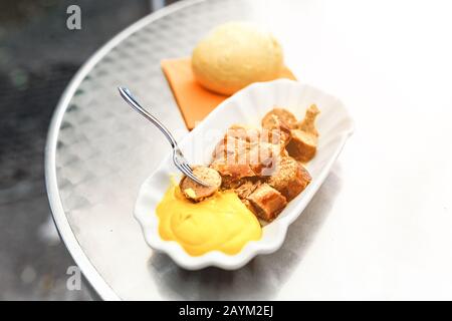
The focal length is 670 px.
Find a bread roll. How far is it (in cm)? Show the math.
Pixel: (236, 57)
Edge pixels: (192, 66), (281, 49)
Apparent span = sqrt((281 - 192)**2 + (66 - 49)**2) = 91 px
Physical span ~ 9.1 cm
Distance = focal length * physical span / apparent span = 670 * 9.1 / 91 = 67.0 cm
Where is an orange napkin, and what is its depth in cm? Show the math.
Pixel: (194, 91)
Edge pixels: (171, 88), (295, 79)
Apparent span = sqrt((295 - 171)**2 + (88 - 79)**2) = 124 px
Physical span ~ 12.8 cm
Distance = focal length * physical span / apparent span = 670 * 12.8 / 124 = 69.2 cm
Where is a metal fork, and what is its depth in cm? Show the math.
Pixel: (167, 133)
Edge pixels: (123, 87), (205, 186)
Apparent span = sqrt((205 - 123)**2 + (186 - 87)**2) = 129 px
Physical span ~ 10.4 cm
Distance = focal length * physical span / apparent span = 670 * 10.4 / 129 = 54.0 cm
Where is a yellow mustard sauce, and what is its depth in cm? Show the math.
Pixel: (207, 222)
Edge pixels: (157, 215), (261, 231)
Apparent span = sqrt((261 - 157)**2 + (231 - 215)**2) = 105 px
Physical span ~ 7.9 cm
Distance = focal length * physical span / apparent span = 670 * 7.9 / 105 = 50.4 cm
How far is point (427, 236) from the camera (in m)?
0.55
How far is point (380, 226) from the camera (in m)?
0.56
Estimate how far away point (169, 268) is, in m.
0.52
